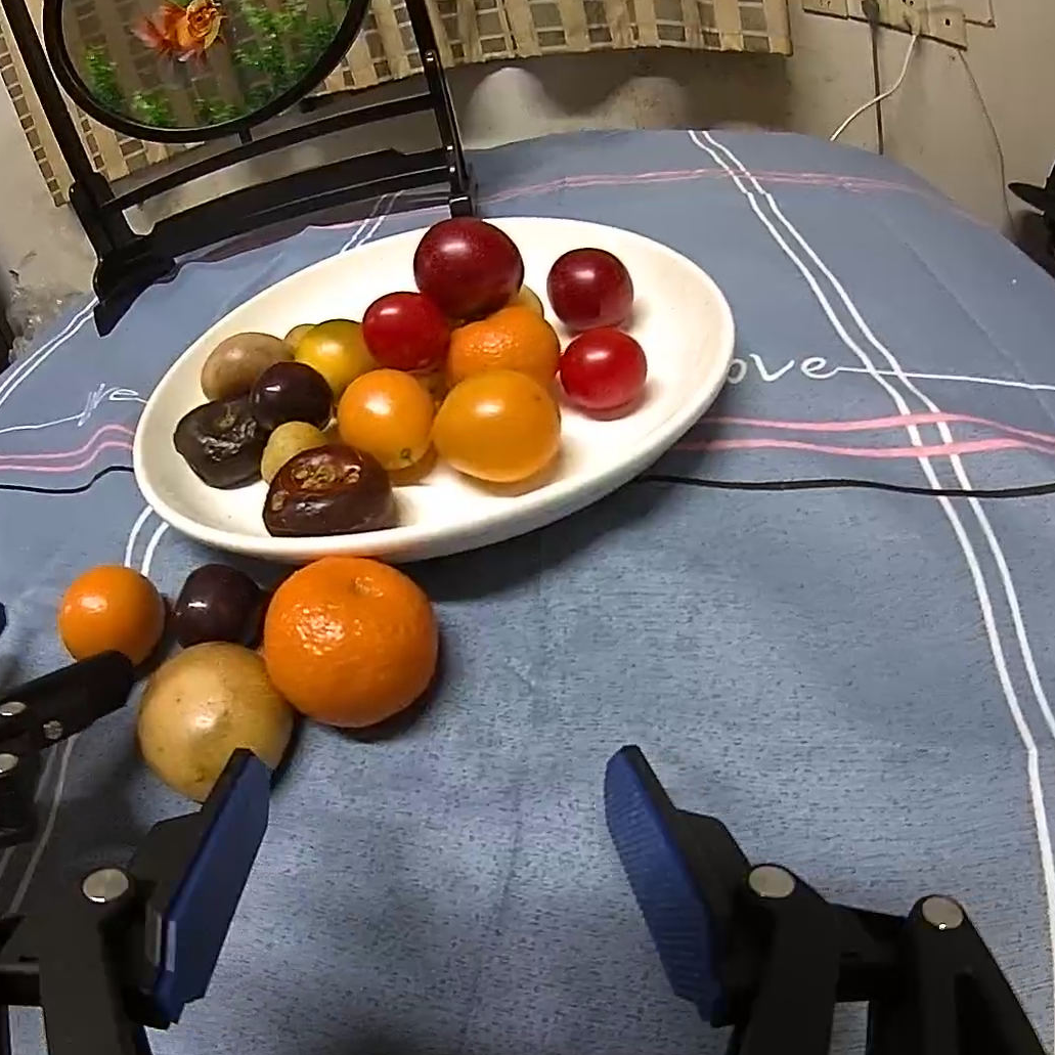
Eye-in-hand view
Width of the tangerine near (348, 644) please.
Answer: 1.8 inches.
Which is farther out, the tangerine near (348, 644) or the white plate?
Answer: The white plate.
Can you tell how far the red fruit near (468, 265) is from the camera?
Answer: 8.0 inches.
